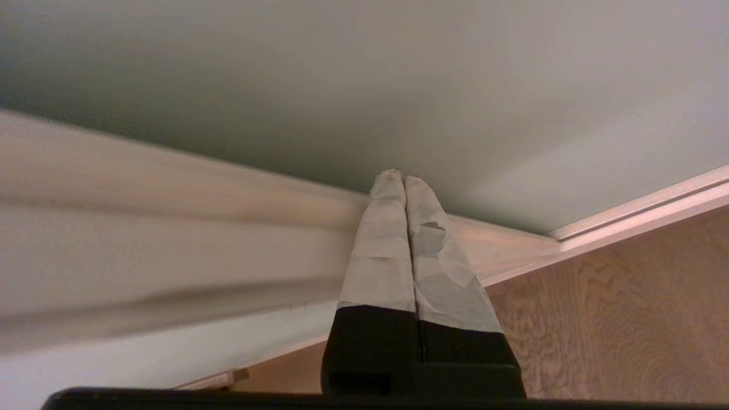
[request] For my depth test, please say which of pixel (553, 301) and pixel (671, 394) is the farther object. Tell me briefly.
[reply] Pixel (553, 301).
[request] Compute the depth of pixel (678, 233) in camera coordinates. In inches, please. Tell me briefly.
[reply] About 25.9 inches.
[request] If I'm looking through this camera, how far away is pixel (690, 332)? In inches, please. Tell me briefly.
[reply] Somewhere near 24.9 inches.
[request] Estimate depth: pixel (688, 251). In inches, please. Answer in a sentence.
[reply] The depth is 25.5 inches.
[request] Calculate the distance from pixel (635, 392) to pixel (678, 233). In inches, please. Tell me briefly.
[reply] ~11.7 inches
